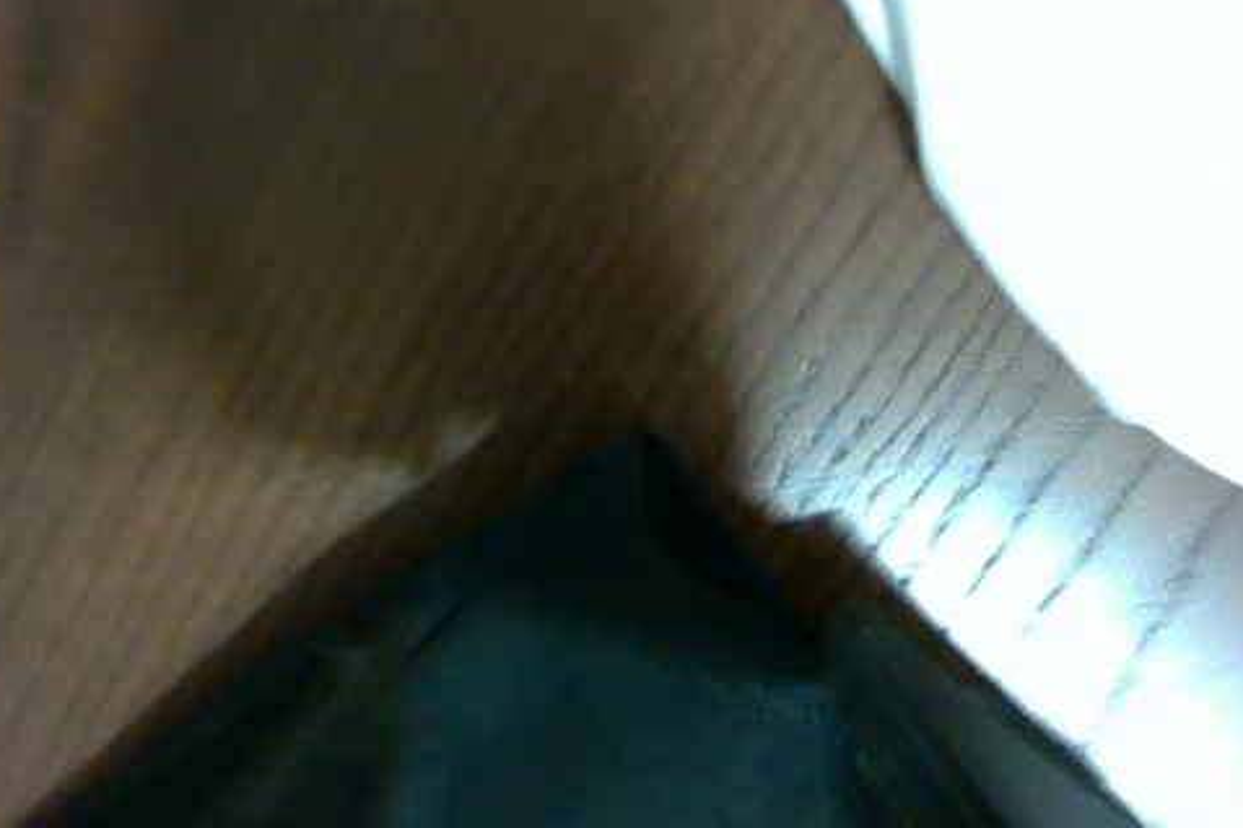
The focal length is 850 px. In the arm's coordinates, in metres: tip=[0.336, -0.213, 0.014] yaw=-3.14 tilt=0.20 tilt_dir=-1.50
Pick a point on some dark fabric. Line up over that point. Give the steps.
Dark fabric: at (585, 681)
Where the gripper would land: (622, 577)
Offset right in the picture ≈ -0.005 m
Offset up in the picture ≈ -0.016 m
Picture right, in the arm's axes = (cos(yaw), sin(yaw)) = (cos(-3.14), sin(-3.14)) = (-1.000, -0.002)
Picture up, in the arm's axes = (-sin(yaw), cos(yaw)) = (0.002, -1.000)
Move = offset right × picture right + offset up × picture up = -0.005 × (-1.000, -0.002) + (-0.016) × (0.002, -1.000) = (0.005, 0.016) m
Target = tip + move = (0.336, -0.213) + (0.005, 0.016) = (0.341, -0.197) m
Length of the move = √(0.005² + 0.016²) = 0.017 m
Lined up before the move (within 0.02 m)? 0.017 < 0.02, so yes
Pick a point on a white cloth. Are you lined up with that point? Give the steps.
White cloth: at (1174, 58)
Where the gripper would land: (622, 577)
Offset right in the picture ≈ 0.062 m
Offset up in the picture ≈ 0.068 m
Picture right, in the arm's axes = (cos(yaw), sin(yaw)) = (cos(-3.14), sin(-3.14)) = (-1.000, -0.002)
Picture up, in the arm's axes = (-sin(yaw), cos(yaw)) = (0.002, -1.000)
Move = offset right × picture right + offset up × picture up = 0.062 × (-1.000, -0.002) + 0.068 × (0.002, -1.000) = (-0.062, -0.068) m
Target = tip + move = (0.336, -0.213) + (-0.062, -0.068) = (0.274, -0.281) m
Length of the move = √((-0.062)² + (-0.068)²) = 0.092 m
Lined up (within 0.02 m)? 0.092 ≥ 0.02, so no
